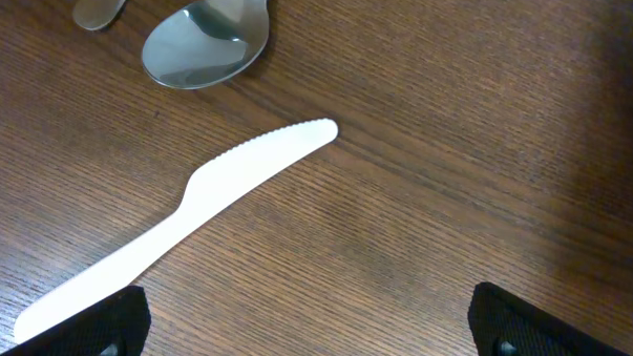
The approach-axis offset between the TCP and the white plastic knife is 0.07 m.
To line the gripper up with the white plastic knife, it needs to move 0.05 m to the left.
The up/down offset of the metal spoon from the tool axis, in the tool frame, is 0.06 m up.
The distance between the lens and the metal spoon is 0.15 m.
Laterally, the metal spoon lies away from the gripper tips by 0.05 m to the left.
